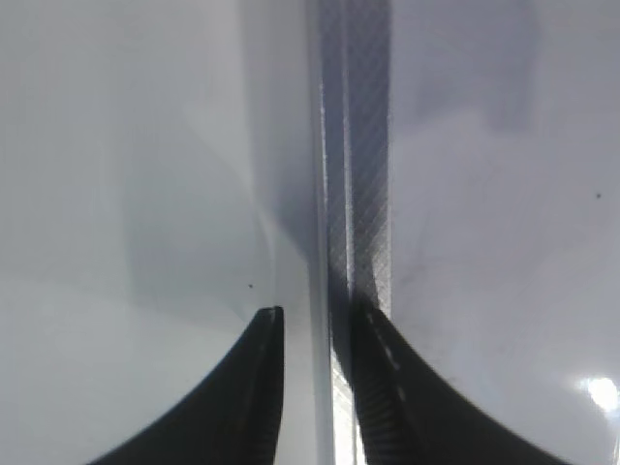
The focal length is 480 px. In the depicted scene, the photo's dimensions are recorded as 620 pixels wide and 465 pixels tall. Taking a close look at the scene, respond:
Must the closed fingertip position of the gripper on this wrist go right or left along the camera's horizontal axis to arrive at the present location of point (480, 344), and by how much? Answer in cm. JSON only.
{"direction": "right", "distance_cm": 4.5}

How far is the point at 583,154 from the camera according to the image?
120 mm

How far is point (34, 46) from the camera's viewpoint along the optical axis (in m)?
0.109

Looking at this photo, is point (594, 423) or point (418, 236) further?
point (594, 423)

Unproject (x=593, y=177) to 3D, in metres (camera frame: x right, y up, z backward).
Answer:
(0.072, 0.010, -0.122)

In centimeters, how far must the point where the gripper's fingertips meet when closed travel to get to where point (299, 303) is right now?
1.4

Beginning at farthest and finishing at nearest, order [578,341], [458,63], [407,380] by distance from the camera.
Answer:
[578,341], [458,63], [407,380]

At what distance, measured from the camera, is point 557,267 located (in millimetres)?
128

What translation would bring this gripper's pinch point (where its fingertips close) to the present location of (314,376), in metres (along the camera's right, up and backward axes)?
(-0.001, -0.014, -0.017)

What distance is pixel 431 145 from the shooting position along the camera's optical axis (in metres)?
0.116

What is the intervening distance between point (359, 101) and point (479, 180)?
0.037 m

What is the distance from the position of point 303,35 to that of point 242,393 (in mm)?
80

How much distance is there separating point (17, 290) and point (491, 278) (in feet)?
0.404

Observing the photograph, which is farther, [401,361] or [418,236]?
[418,236]

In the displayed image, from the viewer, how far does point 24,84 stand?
0.364 ft

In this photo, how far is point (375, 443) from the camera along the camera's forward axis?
0.302 ft

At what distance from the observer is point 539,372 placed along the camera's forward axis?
0.136 m

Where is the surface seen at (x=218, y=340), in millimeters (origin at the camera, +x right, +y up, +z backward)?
(-26, -34, -132)

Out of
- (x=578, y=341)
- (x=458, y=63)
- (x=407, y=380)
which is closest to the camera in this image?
(x=407, y=380)

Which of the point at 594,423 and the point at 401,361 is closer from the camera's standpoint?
the point at 401,361

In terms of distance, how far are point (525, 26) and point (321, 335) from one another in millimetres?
93

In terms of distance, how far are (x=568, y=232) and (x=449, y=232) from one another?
1.26 inches

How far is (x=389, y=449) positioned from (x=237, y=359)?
0.031 m

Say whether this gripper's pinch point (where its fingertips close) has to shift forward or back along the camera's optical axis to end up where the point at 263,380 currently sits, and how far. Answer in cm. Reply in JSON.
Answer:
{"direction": "back", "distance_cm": 3.6}

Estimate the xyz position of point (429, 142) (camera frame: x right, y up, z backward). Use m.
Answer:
(0.029, 0.018, -0.116)

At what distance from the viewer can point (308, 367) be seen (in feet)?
0.450

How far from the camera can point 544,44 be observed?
0.112 meters
